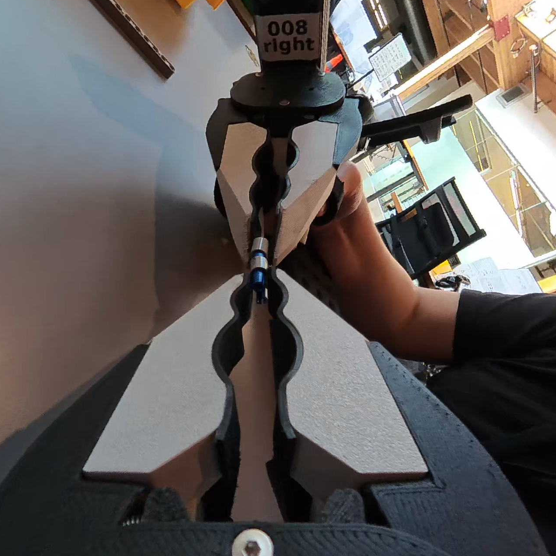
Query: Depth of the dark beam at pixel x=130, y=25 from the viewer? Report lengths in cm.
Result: 26.5 cm
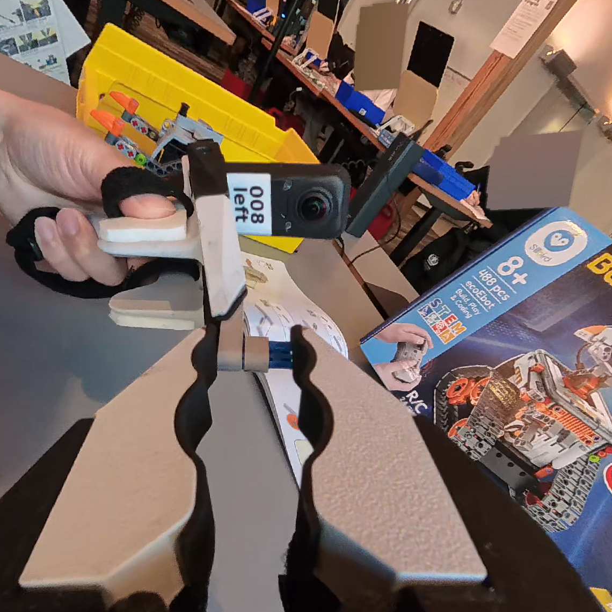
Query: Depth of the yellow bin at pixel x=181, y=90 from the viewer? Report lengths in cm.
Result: 60.9 cm
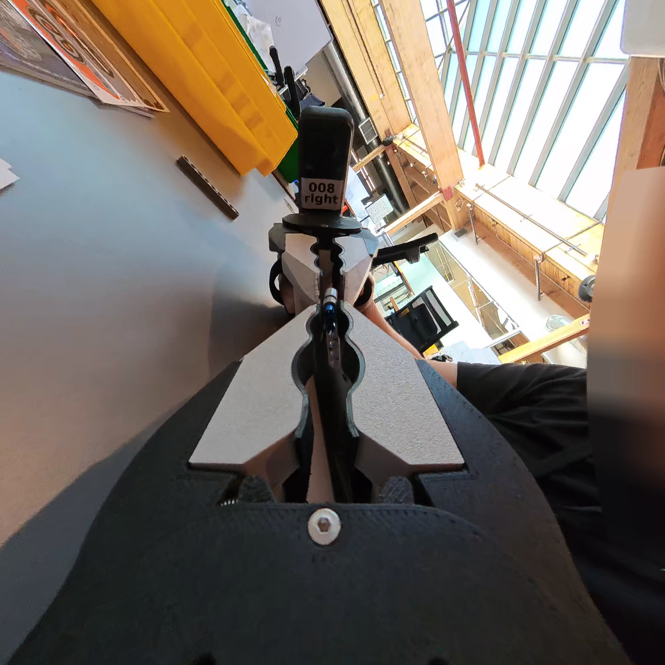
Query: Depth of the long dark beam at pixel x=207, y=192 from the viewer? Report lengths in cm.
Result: 28.7 cm
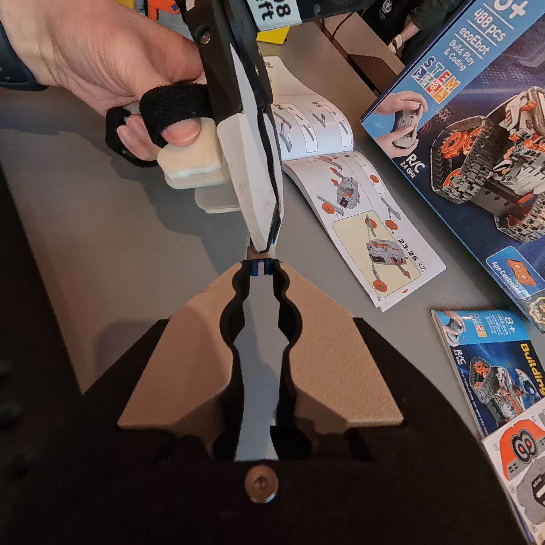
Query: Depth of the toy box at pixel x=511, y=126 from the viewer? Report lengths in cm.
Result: 29.0 cm
